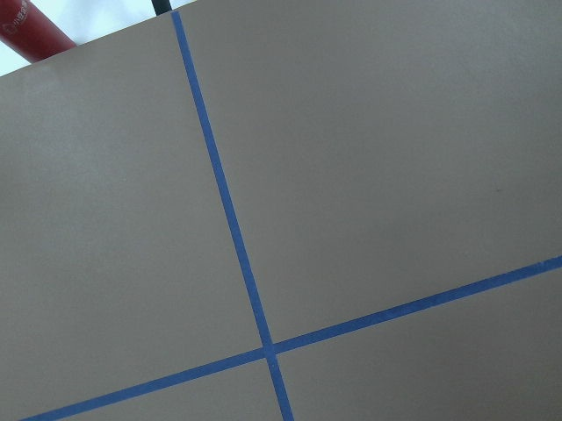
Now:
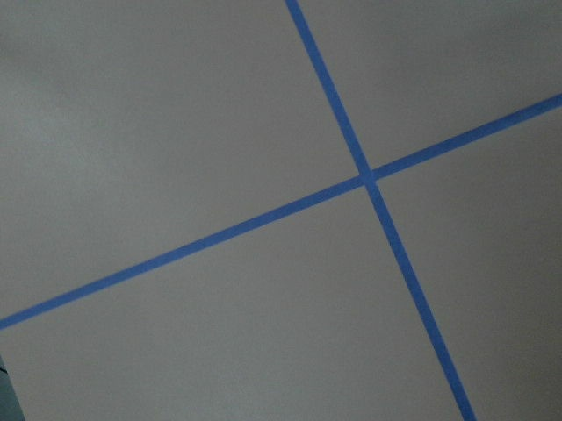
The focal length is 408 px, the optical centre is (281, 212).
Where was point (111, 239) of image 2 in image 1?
[37, 380]
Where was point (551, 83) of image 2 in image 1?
[429, 284]
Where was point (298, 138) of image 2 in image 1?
[213, 307]
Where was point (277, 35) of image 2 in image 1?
[205, 216]
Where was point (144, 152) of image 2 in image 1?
[80, 303]
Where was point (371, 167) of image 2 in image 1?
[274, 342]
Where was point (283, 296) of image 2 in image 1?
out of view
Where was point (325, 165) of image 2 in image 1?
[233, 334]
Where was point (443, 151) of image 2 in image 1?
[335, 334]
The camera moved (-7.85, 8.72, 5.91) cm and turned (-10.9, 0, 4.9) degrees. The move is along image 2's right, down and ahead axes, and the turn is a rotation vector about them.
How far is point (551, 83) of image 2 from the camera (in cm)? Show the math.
Match in image 1: (429, 284)
Lens distortion: small
With the camera's turn undone = (429, 284) rotated by (10.9, 0, -4.9) degrees = (429, 193)
Parallax in x = 429 − 551 = -122 px
Pixels from centre = 429 − 281 = 148 px
Depth = (focal length × move right − pixels from centre × move ahead) / parallax = (408 × (-7.85) − 148 × 5.91) / (-122) = (-3202.8 − 874.68) / (-122) = -4077.48 / (-122) = 33.4 cm
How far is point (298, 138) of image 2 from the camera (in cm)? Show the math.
Match in image 1: (213, 307)
Lens distortion: small
With the camera's turn undone = (213, 307) rotated by (10.9, 0, -4.9) degrees = (220, 233)
Parallax in y = 233 − 138 = 95 px
Pixels from centre = 233 − 212 = 21 px
Depth = (focal length × move down − pixels from centre × move ahead) / parallax = (408 × 8.72 − 21 × 5.91) / 95 = (3557.76 − 124.11) / 95 = 3433.65 / 95 = 36.1 cm
